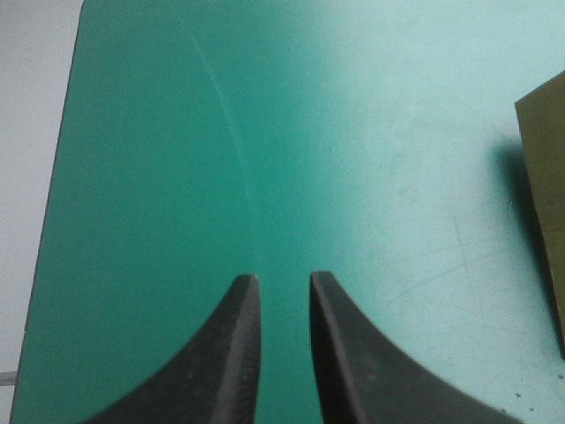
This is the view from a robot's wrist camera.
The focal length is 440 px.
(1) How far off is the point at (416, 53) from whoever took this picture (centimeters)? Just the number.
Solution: 39.3
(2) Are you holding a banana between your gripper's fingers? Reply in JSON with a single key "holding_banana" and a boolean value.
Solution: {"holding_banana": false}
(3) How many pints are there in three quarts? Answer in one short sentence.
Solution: There are six pints in three quarts.
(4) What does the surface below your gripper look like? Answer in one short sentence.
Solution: It is a smooth, plain green surface with a few faint scratches.
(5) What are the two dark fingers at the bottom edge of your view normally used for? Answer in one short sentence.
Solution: They are normally used for gripping and picking up objects.
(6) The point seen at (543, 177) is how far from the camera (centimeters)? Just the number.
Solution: 29.6
